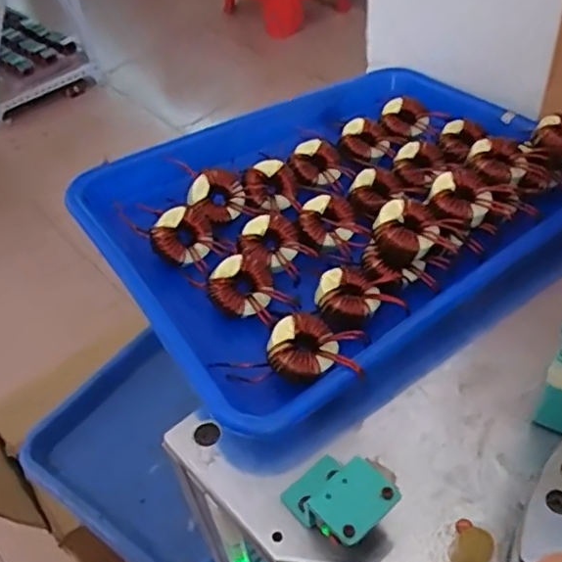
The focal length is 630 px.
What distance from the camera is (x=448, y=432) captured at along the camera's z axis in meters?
0.34

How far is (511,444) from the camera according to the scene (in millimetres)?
334

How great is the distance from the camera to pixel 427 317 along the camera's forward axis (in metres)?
0.36

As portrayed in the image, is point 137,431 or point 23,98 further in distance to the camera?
point 23,98

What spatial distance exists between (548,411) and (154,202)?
30.1 centimetres

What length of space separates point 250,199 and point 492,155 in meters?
0.17

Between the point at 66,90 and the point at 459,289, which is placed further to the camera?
the point at 66,90

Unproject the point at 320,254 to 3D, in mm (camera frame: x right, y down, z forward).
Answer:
(26, -18, 415)

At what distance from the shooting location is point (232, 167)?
19.44 inches

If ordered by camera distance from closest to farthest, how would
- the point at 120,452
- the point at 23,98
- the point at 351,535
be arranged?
1. the point at 351,535
2. the point at 120,452
3. the point at 23,98

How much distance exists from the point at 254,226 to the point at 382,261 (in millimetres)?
89

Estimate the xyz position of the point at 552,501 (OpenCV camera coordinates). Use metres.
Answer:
(0.121, 0.098, 0.275)

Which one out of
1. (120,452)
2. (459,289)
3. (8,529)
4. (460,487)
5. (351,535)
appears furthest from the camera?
(8,529)

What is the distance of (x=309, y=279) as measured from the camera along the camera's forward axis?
0.41 meters

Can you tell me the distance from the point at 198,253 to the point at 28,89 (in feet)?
7.31

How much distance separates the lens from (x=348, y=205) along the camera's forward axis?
43.4cm

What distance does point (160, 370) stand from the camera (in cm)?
72.7

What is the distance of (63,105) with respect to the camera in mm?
2362

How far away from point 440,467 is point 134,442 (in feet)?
1.45

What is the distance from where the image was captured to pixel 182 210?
16.64 inches

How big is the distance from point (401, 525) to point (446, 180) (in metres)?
0.21

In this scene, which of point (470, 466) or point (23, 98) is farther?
point (23, 98)

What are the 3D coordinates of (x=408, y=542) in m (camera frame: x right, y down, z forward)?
(0.063, 0.129, 0.306)
